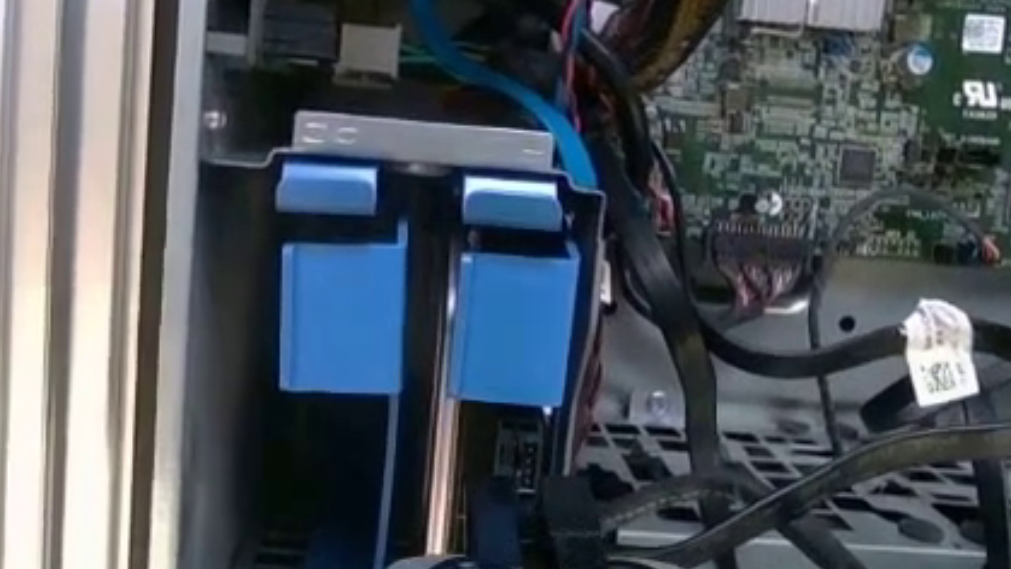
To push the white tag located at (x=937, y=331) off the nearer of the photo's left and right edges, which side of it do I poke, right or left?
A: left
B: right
A
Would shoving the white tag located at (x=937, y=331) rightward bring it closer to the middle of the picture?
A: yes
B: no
B
